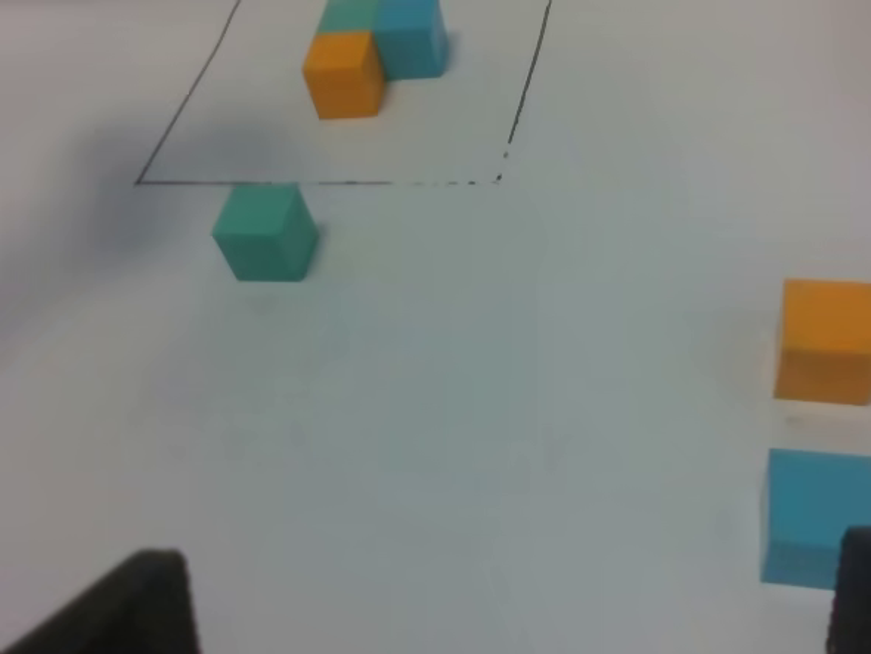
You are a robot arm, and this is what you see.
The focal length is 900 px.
Question: If the wrist camera were rolled a half turn about its viewing axis before the shot, which side of the teal block at pixel (263, 232) would the orange block at pixel (831, 318) appear on, right or left?
a. right
b. left
Answer: b

Question: If the blue block at pixel (821, 493) stays put and the teal block at pixel (263, 232) is nudged so they separate, which way is the teal block at pixel (263, 232) nudged, right or left, as the camera sees it?
a. left
b. right
Answer: a

Question: If a grasp were aimed at the exact centre of this view, on which side of the orange block at pixel (831, 318) would the gripper close, left or right?
a. right
b. left
Answer: b

